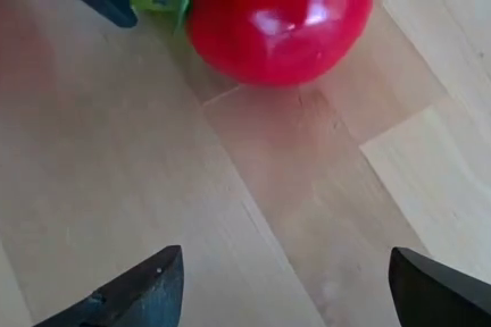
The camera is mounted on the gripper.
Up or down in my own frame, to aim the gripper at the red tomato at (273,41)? up
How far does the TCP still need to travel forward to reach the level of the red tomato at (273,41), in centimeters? approx. 3.9 cm
